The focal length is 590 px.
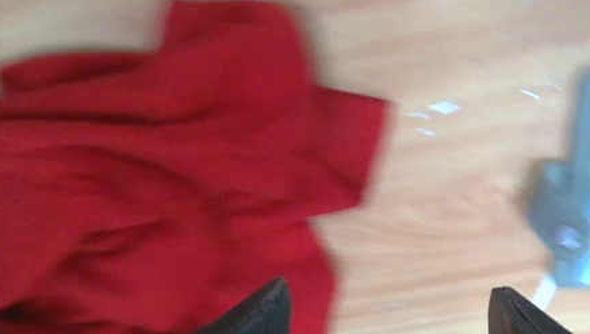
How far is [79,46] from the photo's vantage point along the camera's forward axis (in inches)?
10.46

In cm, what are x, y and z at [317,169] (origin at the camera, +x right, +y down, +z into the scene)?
(1.0, 0.2, 25.9)

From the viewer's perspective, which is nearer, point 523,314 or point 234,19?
point 523,314

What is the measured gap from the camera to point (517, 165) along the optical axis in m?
0.256

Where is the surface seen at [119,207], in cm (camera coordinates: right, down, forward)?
(-6.7, 1.6, 24.0)

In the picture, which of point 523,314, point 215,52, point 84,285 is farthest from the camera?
point 84,285

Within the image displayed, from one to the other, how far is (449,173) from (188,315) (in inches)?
5.29

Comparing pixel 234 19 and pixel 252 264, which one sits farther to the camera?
pixel 252 264

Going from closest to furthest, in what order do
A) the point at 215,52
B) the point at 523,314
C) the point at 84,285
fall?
the point at 523,314, the point at 215,52, the point at 84,285

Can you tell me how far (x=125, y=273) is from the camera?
250 mm

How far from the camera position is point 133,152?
234 millimetres

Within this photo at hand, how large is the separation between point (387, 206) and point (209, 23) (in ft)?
0.357

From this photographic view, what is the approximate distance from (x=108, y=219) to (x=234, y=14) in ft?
0.308

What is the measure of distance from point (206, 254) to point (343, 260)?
0.214 ft

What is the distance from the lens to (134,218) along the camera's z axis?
0.789 feet

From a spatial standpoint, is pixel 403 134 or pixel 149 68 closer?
pixel 149 68

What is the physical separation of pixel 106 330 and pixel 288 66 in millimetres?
142

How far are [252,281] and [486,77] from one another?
0.458ft

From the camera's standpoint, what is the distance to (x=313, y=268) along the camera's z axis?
274 mm

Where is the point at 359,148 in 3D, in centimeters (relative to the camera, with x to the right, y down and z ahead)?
(2.9, -0.8, 25.9)

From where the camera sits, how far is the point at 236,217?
0.866 feet

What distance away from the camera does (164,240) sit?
0.246m

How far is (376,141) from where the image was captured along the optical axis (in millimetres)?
259
